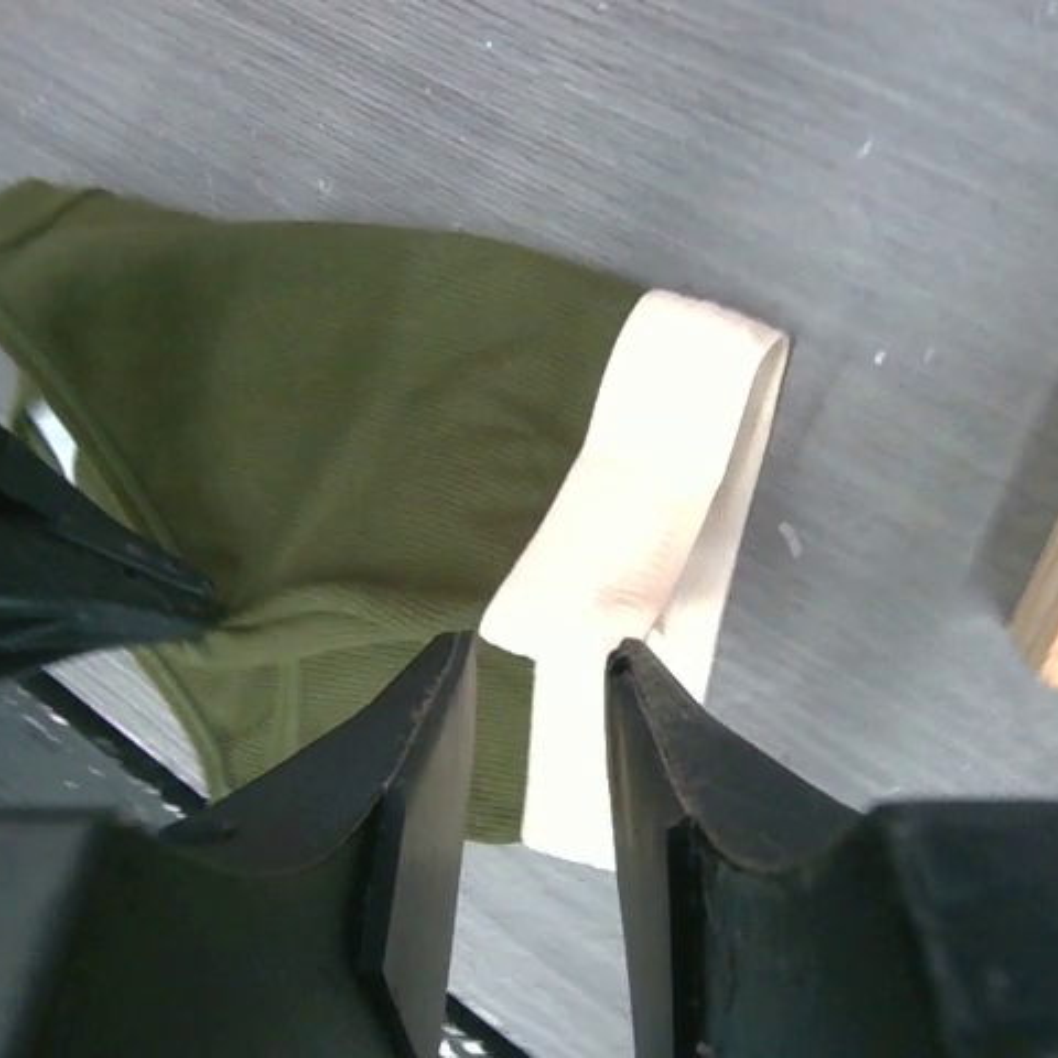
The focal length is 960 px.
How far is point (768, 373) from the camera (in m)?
0.236
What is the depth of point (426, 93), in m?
0.269
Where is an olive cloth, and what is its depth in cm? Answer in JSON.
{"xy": [360, 441], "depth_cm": 27.1}
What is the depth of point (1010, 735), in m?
0.236
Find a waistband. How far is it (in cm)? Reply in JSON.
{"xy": [655, 483], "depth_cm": 23.1}
